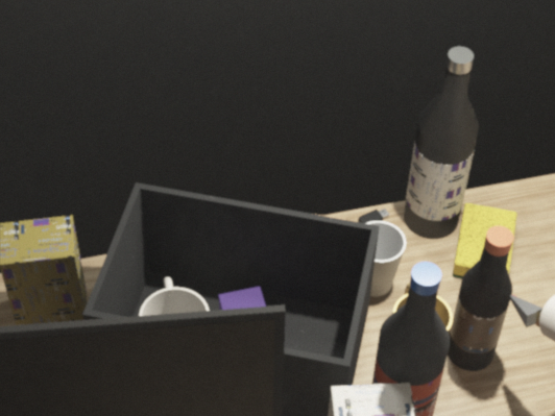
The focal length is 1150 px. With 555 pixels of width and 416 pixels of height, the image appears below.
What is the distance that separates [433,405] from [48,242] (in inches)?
19.20

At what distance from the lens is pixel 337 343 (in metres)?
1.446

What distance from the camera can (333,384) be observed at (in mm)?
1262

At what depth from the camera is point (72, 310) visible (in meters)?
1.425

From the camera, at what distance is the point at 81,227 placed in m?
2.019

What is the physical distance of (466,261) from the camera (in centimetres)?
149.8

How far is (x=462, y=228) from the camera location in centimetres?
153.4

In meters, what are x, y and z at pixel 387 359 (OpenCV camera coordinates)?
(0.118, 0.162, 1.223)

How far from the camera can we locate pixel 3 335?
3.122 ft

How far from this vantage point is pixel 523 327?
1.469m

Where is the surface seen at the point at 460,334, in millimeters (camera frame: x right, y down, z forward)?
(221, 152, 1382)

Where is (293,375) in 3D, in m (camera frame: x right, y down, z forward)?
(0.018, 0.186, 1.267)

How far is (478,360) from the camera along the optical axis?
4.616 feet
